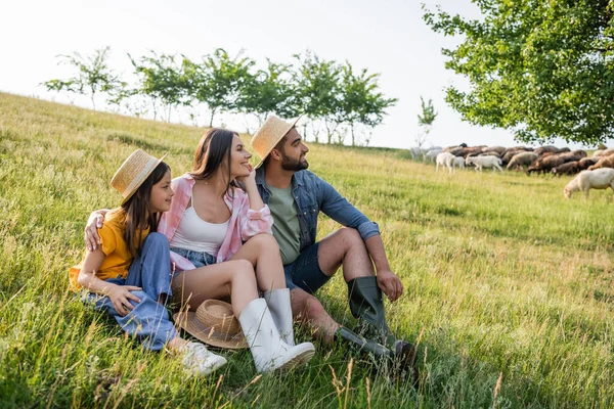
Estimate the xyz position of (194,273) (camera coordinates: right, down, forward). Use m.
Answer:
(-0.74, 0.45, 3.62)

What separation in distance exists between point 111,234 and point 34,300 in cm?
57

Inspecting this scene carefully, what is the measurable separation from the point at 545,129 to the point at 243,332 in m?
12.7

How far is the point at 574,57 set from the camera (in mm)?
13062

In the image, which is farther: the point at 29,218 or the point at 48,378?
the point at 29,218

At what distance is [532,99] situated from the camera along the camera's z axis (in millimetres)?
13461

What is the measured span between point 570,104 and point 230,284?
1215 cm

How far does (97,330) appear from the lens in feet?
10.2

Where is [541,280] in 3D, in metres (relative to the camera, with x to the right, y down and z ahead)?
(3.18, 1.03, 7.49)

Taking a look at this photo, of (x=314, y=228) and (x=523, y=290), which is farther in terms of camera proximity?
(x=523, y=290)

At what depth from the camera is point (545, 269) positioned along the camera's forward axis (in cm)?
812

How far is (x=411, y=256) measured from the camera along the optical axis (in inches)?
274

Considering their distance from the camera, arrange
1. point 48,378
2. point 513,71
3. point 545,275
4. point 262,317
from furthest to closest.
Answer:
point 513,71 > point 545,275 > point 262,317 > point 48,378

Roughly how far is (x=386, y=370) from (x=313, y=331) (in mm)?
626

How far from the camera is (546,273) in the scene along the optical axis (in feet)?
25.3

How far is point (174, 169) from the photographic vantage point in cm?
1056

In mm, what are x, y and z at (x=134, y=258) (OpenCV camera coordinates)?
(-1121, 349, 3592)

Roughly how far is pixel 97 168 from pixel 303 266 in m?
5.56

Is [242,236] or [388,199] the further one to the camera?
[388,199]

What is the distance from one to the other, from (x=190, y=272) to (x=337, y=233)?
1195 mm

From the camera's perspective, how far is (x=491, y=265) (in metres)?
7.82

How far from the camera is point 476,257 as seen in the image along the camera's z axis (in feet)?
27.4

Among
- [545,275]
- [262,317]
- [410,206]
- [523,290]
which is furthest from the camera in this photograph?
[410,206]
